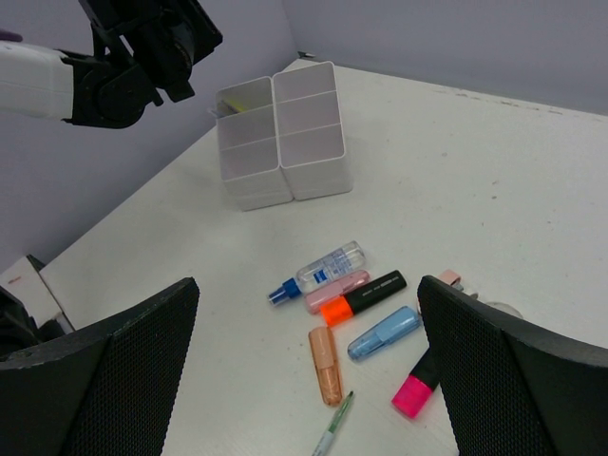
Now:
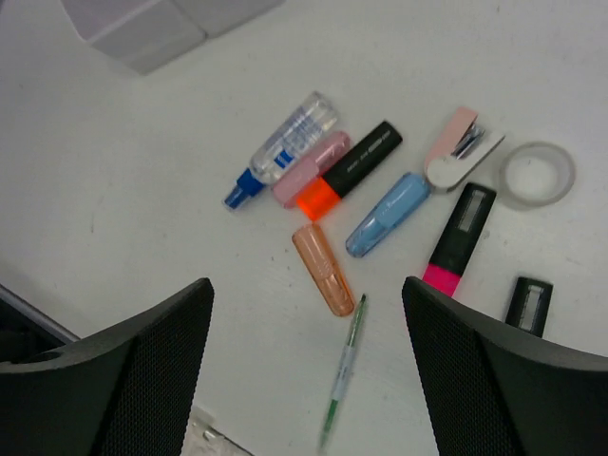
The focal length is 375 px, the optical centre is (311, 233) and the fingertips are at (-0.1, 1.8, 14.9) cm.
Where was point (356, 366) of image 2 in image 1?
[333, 450]
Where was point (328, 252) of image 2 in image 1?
[333, 350]
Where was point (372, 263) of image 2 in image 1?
[365, 368]
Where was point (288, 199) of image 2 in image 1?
[315, 305]
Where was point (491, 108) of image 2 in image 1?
[471, 276]
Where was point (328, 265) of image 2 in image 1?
[330, 359]
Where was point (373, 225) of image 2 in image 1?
[372, 337]
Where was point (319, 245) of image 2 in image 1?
[327, 343]
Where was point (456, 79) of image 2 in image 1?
[450, 255]
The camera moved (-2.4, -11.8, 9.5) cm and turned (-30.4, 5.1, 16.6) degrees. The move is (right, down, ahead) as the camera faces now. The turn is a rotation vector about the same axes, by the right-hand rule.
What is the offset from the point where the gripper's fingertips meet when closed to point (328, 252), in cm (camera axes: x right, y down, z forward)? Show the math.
In image 1: (333, 350)
Lens distortion: small
Corrected for the turn = (333, 350) rotated by (30.4, -5.1, -16.6) degrees = (302, 142)
Parallax in y = 142 - 252 = -110 px
Pixels from centre = 142 - 233 = -91 px
Depth = (focal length * move down - pixels from centre * move ahead) / parallax = (375 * (-11.8) - (-91) * 9.5) / (-110) = (-4425 - (-864.5)) / (-110) = -3560.5 / (-110) = 32.4 cm
Right of the camera = (x - centre x) * depth / focal length = (328 - 311) * 32.4 / 375 = 1.5 cm
Down from the camera = (y - centre y) * depth / focal length = (252 - 233) * 32.4 / 375 = 1.6 cm
Offset = (right, down, depth) - fingertips = (1.5, 1.6, 32.4) - (-0.1, 1.8, 14.9) = (1.6, -0.2, 17.5) cm
Between the fingers? no
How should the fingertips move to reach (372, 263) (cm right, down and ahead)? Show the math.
In image 1: (365, 368)
Lens distortion: small
Corrected for the turn = (365, 368) rotated by (30.4, -5.1, -16.6) degrees = (336, 150)
Parallax in y = 150 - 263 = -113 px
Pixels from centre = 150 - 233 = -83 px
Depth = (focal length * move down - pixels from centre * move ahead) / parallax = (375 * (-11.8) - (-83) * 9.5) / (-113) = (-4425 - (-788.5)) / (-113) = -3636.5 / (-113) = 32.2 cm
Right of the camera = (x - centre x) * depth / focal length = (372 - 311) * 32.2 / 375 = 5.2 cm
Down from the camera = (y - centre y) * depth / focal length = (263 - 233) * 32.2 / 375 = 2.6 cm
Offset = (right, down, depth) - fingertips = (5.2, 2.6, 32.2) - (-0.1, 1.8, 14.9) = (5.3, 0.8, 17.3) cm
Between the fingers? no
